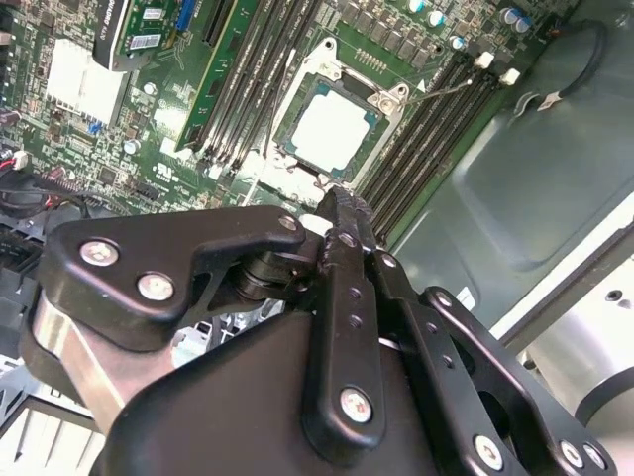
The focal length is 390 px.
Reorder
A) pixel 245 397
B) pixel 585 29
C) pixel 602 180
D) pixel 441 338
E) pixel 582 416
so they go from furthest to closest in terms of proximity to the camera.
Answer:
pixel 582 416, pixel 585 29, pixel 602 180, pixel 441 338, pixel 245 397

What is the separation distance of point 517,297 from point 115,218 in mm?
160

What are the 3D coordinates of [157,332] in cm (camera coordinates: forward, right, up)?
(6.6, -2.7, -1.6)

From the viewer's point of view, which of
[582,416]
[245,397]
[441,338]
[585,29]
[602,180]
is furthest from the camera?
[582,416]

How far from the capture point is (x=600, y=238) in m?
0.142

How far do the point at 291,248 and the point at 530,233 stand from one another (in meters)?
0.136

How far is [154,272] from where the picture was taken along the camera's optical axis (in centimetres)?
7.2

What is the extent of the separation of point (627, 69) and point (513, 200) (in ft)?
0.246

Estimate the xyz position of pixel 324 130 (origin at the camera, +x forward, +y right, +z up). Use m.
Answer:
(0.266, 0.006, 0.071)

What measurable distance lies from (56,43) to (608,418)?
17.80 inches

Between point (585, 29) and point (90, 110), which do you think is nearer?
point (585, 29)

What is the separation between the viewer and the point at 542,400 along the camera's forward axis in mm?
92

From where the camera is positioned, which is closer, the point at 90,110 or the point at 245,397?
the point at 245,397

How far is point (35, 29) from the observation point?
0.822 feet

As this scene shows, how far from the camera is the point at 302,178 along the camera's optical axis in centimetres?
28.6

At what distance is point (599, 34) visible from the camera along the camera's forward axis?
202mm

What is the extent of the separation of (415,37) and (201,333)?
0.795 feet

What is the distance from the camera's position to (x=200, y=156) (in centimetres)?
28.3

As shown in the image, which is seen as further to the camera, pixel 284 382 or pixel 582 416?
pixel 582 416

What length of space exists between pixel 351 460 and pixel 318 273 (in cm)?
5.2

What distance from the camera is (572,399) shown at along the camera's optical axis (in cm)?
30.9

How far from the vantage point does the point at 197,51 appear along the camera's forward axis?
253mm

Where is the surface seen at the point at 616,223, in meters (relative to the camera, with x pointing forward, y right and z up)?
(0.139, 0.108, 0.004)
